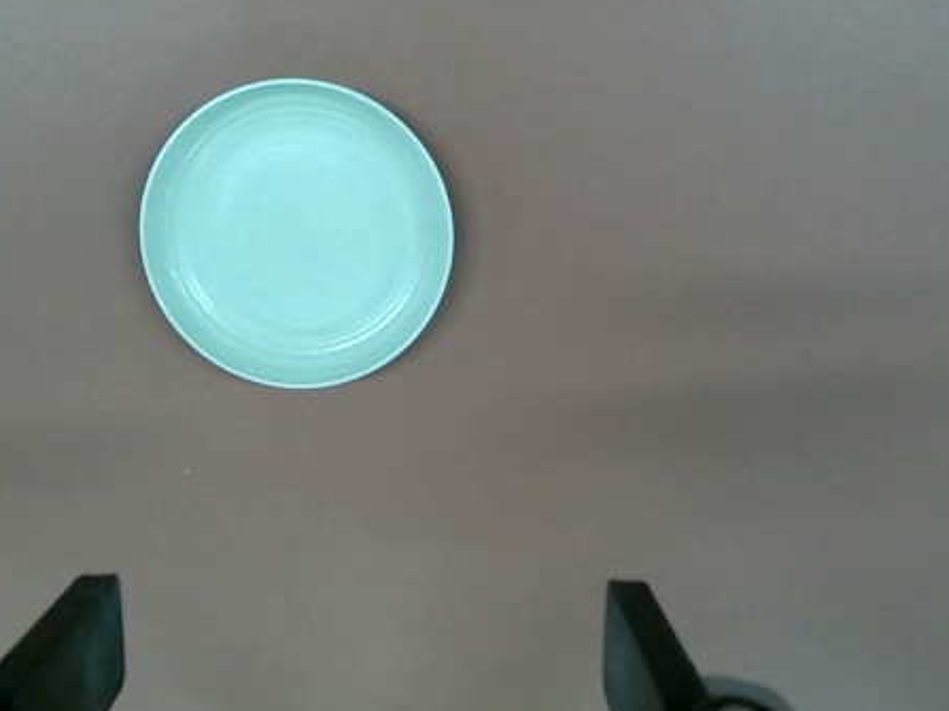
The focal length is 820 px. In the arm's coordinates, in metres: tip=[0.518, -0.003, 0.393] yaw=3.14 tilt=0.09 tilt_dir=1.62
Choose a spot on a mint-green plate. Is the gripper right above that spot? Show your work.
Mint-green plate: pixel (296, 232)
Spot straight below the gripper: (400, 270)
Offset right in the picture ~ -0.068 m
Offset up in the picture ~ 0.026 m
Picture right, in the arm's axes = (cos(yaw), sin(yaw)) = (cos(3.14), sin(3.14)) = (-1.000, 0.002)
Picture up, in the arm's axes = (-sin(yaw), cos(yaw)) = (-0.002, -1.000)
Move = offset right * picture right + offset up * picture up = -0.068 * (-1.000, 0.002) + 0.026 * (-0.002, -1.000) = (0.068, -0.026) m
New position = tip + move = (0.518, -0.003) + (0.068, -0.026) = (0.586, -0.029) m
Length of the move = sqrt(0.068**2 + (-0.026)**2) = 0.073 m
Lined up (within 0.02 m)? 0.073 >= 0.02, so no
